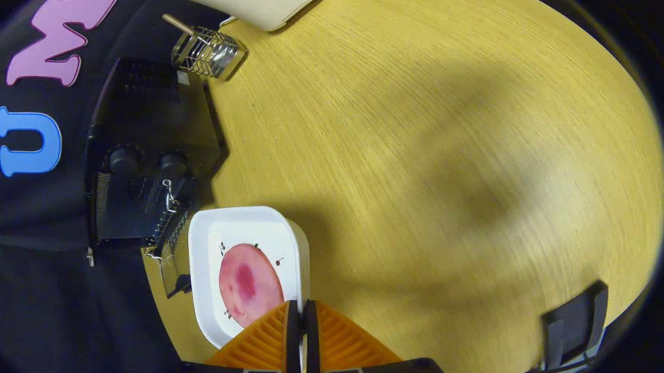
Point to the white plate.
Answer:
(248,222)

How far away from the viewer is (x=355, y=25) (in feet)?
0.698

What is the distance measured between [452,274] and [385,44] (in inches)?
9.02

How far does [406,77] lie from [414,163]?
0.274 feet

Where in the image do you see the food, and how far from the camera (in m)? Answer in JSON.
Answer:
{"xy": [249, 285], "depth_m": 0.180}

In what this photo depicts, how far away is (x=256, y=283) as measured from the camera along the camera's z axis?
0.176m

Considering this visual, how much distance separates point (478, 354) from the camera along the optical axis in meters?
0.135

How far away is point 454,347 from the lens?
150mm

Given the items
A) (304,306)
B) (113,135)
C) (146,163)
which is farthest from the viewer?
(146,163)

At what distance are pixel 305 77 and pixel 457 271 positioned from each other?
0.256 meters

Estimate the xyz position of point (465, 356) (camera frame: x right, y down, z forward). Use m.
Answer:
(0.121, 0.160, 0.142)

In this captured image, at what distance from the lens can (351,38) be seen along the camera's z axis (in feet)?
0.710

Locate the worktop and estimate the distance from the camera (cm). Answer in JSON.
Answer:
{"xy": [422, 146], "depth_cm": 18.1}

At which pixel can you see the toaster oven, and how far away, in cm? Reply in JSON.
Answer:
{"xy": [146, 161], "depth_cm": 24.3}

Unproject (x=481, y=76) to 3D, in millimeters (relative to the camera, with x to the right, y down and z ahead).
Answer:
(114, -96, 147)

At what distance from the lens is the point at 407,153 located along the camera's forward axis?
188 mm

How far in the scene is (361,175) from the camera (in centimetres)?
21.1

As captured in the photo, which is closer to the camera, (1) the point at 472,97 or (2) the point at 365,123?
(1) the point at 472,97

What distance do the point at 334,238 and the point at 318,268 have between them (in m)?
0.042

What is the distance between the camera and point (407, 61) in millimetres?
184

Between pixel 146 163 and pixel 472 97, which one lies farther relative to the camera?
pixel 146 163
